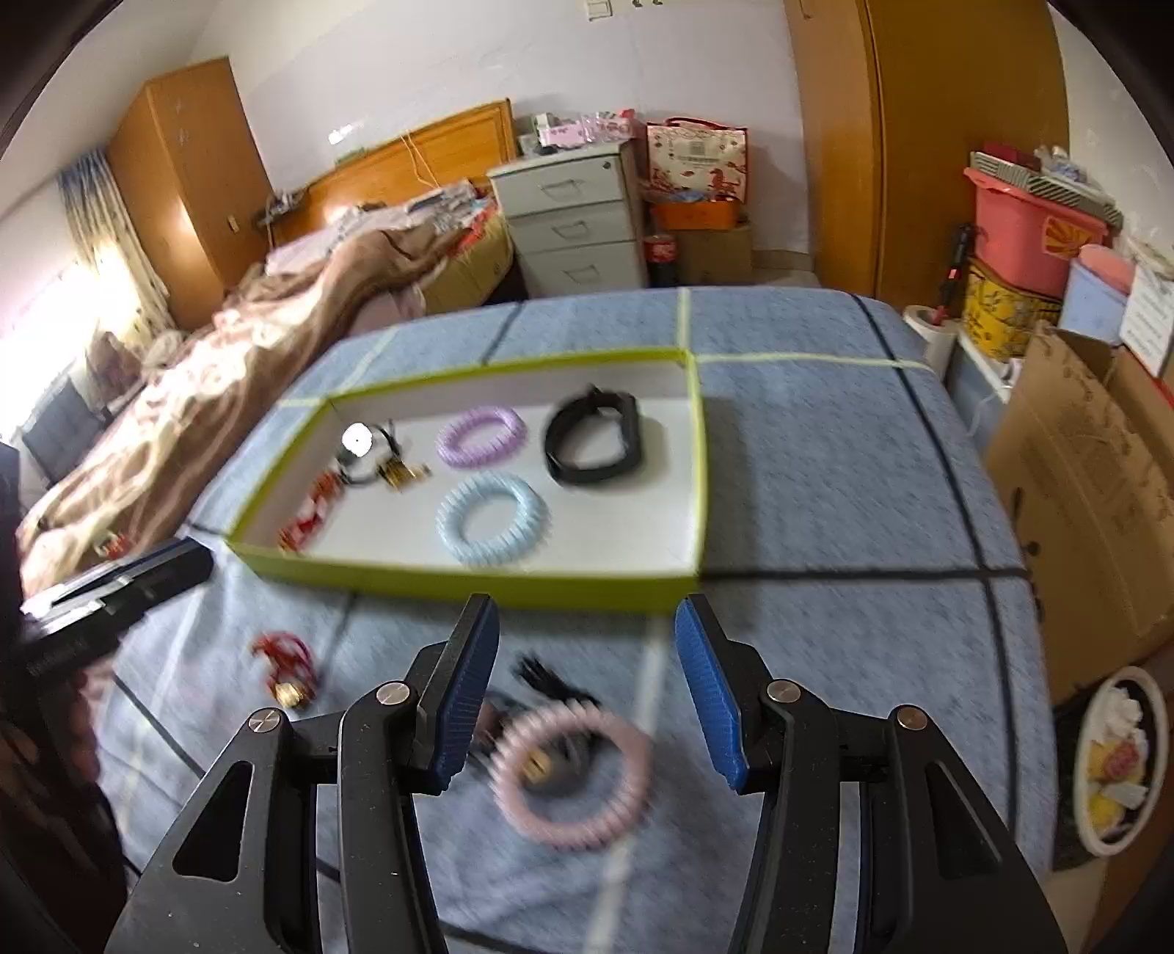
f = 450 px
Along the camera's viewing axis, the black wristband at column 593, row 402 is 0.256 metres out.
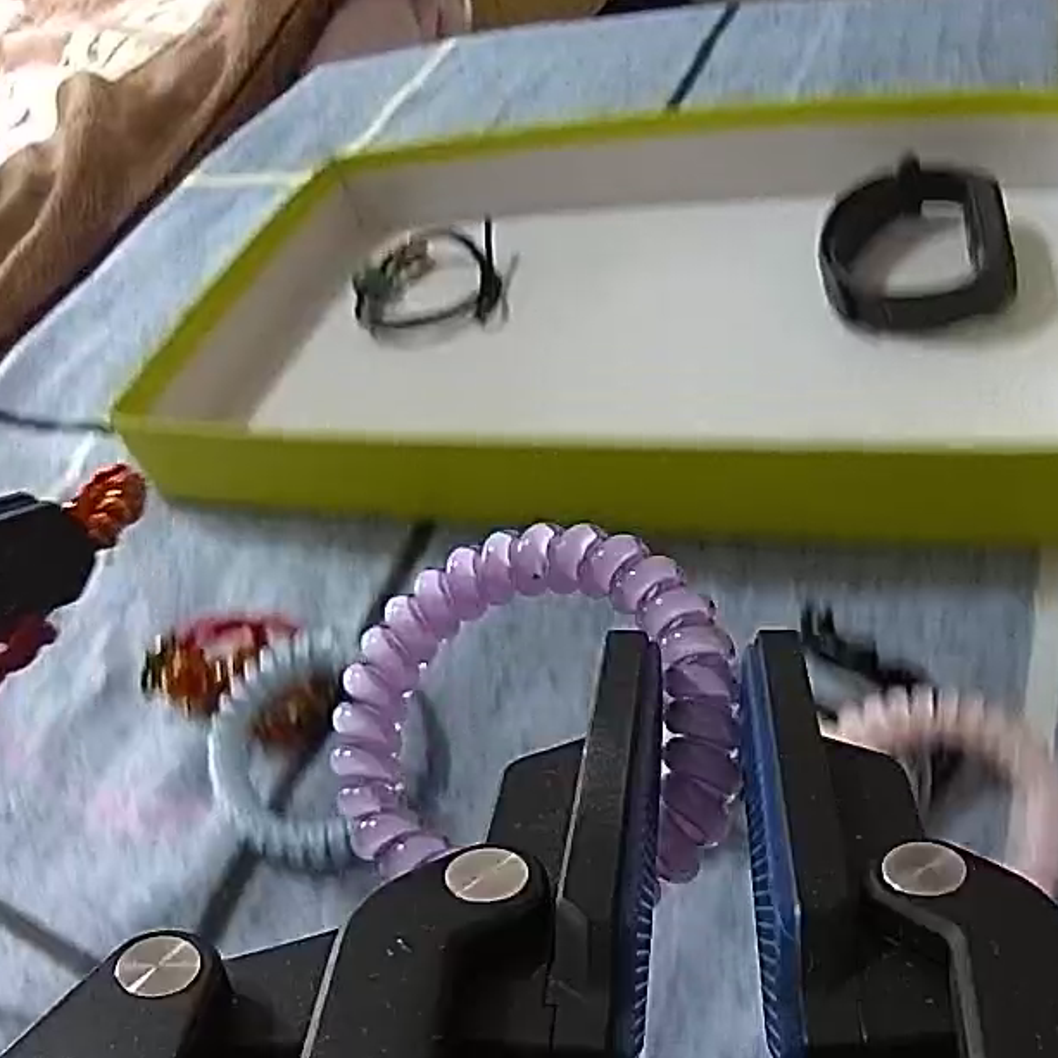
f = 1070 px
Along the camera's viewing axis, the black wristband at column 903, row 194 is 0.308 metres out.
